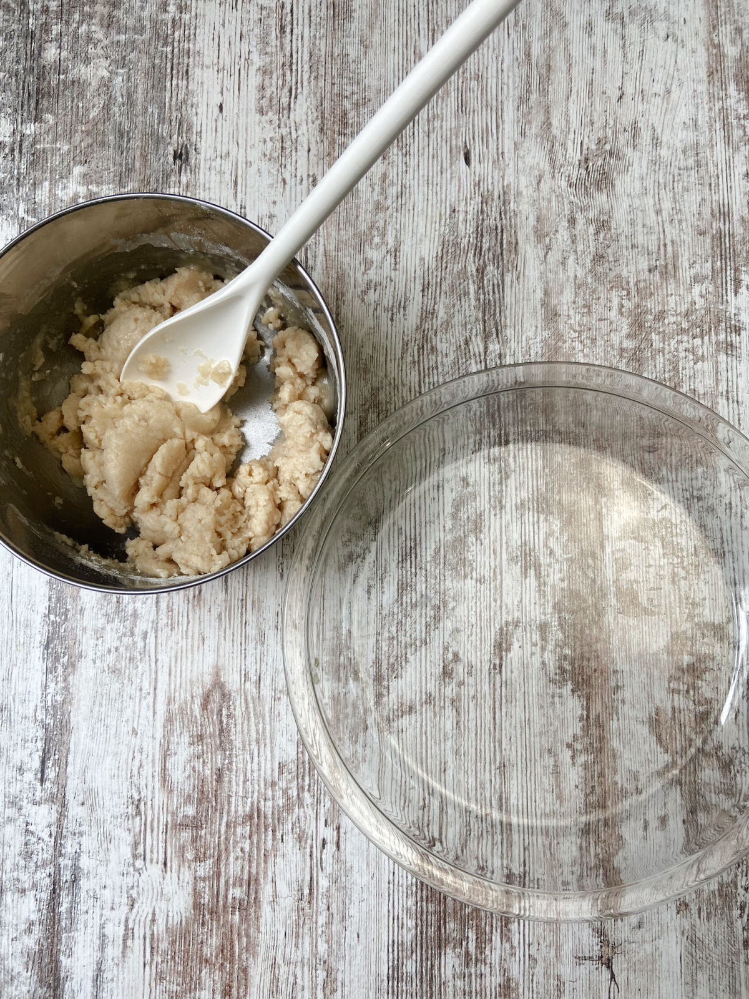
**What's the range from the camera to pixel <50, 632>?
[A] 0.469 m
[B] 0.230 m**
A

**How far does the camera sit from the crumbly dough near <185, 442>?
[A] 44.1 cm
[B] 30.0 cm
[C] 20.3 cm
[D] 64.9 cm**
A

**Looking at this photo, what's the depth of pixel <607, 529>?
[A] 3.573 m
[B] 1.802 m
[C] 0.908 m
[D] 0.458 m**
D

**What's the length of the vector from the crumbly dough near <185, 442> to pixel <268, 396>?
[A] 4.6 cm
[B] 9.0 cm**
A

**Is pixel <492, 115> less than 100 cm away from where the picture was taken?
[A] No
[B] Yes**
B

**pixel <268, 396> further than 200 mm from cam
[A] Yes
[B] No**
A

